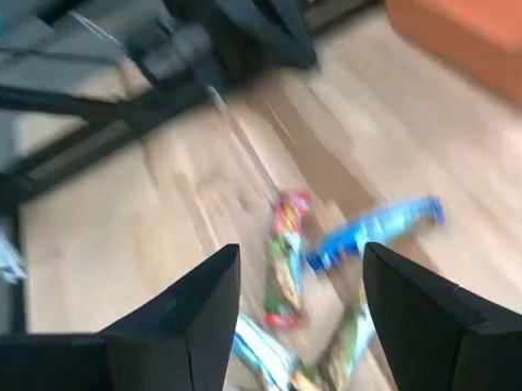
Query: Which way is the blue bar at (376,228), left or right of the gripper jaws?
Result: right
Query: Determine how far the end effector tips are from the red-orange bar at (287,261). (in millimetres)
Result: 217 millimetres
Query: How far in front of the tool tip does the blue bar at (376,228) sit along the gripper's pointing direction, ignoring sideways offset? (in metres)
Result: 0.19 metres
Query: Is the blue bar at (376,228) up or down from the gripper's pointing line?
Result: down
